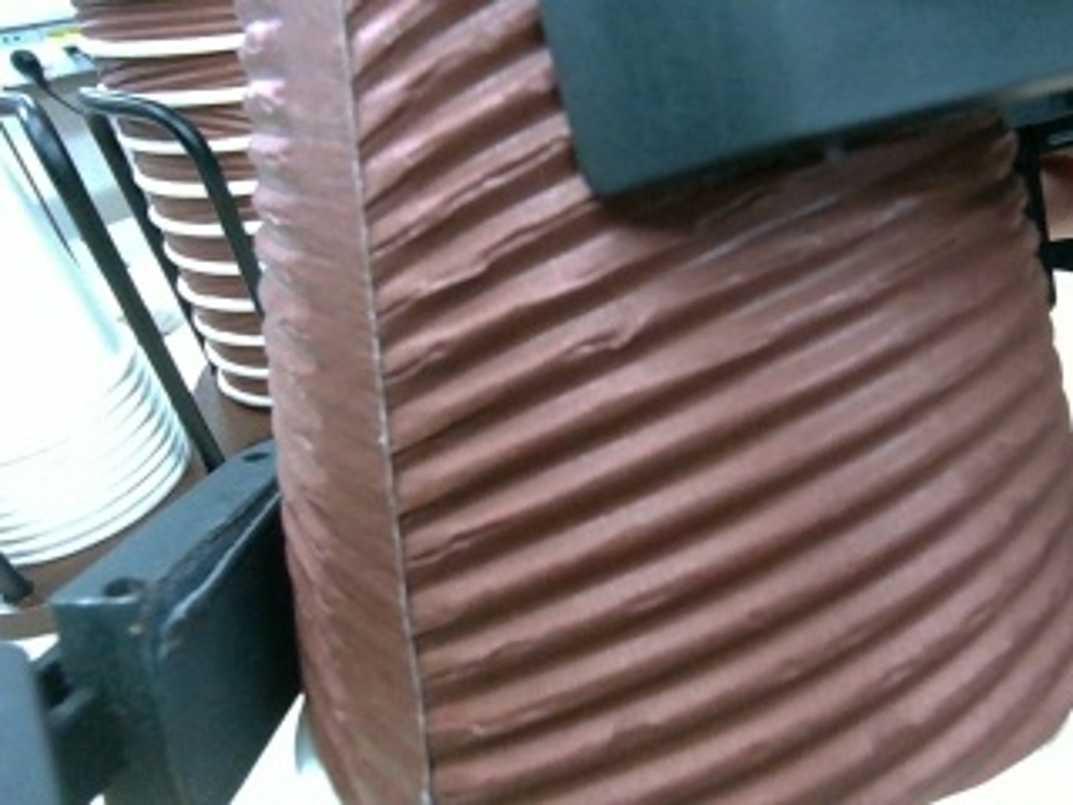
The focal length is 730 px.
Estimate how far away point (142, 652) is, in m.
0.066
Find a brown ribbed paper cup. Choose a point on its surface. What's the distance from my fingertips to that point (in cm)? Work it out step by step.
Where the fingertips would meet: at (682, 451), depth ~ 11.4 cm
Brown ribbed paper cup: at (695, 561), depth ~ 4.2 cm
Forward = object depth - fingertip depth = 4.2 - 11.4 = -7.2 cm
Right of the fingertips ~ -0.5 cm
Down from the fingertips ~ 0.2 cm
Total distance = sqrt(forward**2 + right**2 + down**2) = sqrt((-7.2)**2 + (-0.5)**2 + 0.2**2) = 7.2 cm
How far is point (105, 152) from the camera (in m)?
0.249
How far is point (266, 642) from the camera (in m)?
0.082
